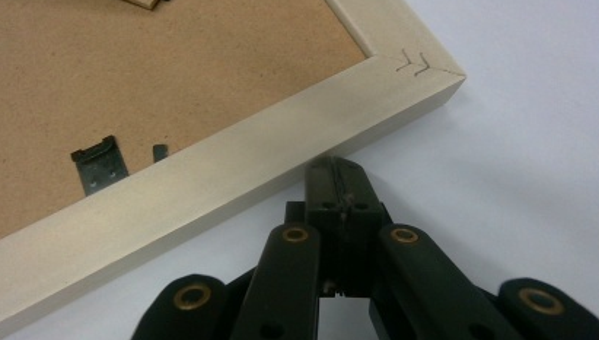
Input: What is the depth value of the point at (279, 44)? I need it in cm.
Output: The point at (279, 44) sits about 15.7 centimeters away.
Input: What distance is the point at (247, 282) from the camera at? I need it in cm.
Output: About 6.7 centimeters.
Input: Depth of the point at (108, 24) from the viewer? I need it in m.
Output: I'd say 0.168 meters.
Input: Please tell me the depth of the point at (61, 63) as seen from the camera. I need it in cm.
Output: Somewhere near 16.0 centimeters.
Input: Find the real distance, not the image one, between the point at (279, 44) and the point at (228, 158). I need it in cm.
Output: The distance is about 7.6 centimeters.
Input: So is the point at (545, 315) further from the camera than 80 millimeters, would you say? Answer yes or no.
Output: No
